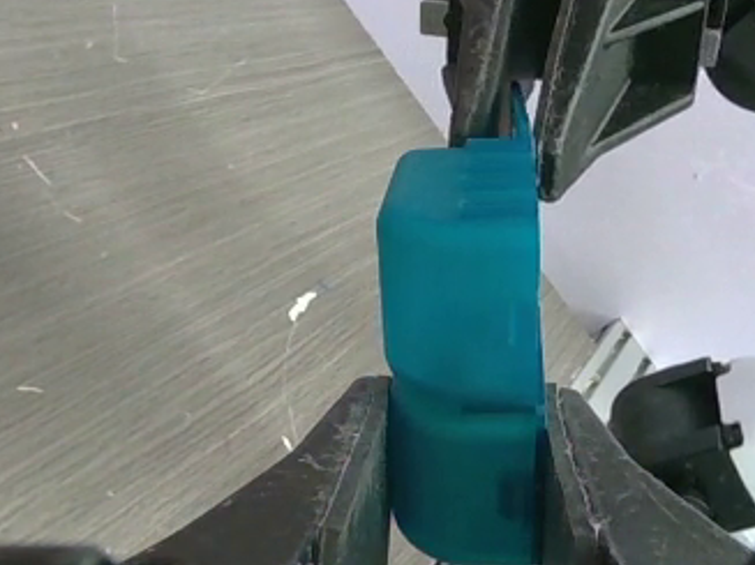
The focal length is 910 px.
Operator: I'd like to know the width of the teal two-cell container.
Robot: About 0.020 m across.
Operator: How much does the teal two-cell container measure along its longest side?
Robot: Roughly 0.060 m at its longest.
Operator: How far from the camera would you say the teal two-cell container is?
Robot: It's 0.113 m away.
